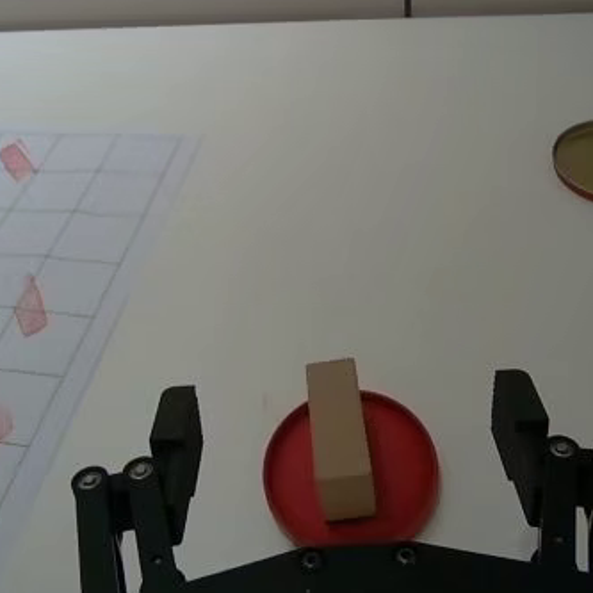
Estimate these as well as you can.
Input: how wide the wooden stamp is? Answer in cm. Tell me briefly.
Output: The wooden stamp measures 1.8 cm across.
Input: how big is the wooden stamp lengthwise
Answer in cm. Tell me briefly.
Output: From one end to the other, the wooden stamp is roughly 5.4 cm.
